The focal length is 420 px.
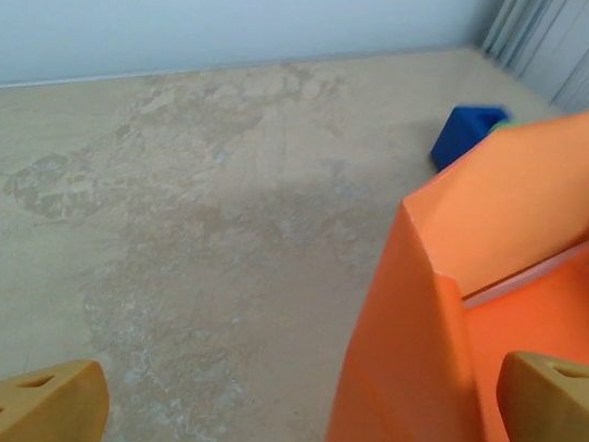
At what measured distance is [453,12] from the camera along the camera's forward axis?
2.311 ft

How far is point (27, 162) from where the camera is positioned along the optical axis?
1.174ft

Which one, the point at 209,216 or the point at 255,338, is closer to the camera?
the point at 255,338

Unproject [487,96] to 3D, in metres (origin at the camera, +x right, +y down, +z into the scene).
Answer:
(0.267, -0.172, 0.579)

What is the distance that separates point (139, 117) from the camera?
42.1 centimetres

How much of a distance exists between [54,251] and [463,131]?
0.363 m

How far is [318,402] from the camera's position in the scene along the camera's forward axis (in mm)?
265

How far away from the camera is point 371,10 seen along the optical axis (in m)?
0.627

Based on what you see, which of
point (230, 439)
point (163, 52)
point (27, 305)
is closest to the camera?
point (230, 439)

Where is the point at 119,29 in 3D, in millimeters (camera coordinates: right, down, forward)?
(-205, -224, 492)

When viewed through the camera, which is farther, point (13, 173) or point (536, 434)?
point (13, 173)

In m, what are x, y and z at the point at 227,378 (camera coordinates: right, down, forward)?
(-0.042, 0.099, 0.266)

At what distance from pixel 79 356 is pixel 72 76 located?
37.8 centimetres

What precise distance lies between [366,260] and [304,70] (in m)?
0.300

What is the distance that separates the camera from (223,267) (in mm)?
321

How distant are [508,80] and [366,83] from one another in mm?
241

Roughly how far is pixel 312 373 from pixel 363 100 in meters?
0.350

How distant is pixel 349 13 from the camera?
2.014ft

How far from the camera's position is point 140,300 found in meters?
0.291

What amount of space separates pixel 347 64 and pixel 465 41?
33.4cm

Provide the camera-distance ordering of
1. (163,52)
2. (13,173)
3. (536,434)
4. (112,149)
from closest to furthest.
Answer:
1. (536,434)
2. (13,173)
3. (112,149)
4. (163,52)

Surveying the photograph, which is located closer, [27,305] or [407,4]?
[27,305]

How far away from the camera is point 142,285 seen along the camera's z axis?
299mm
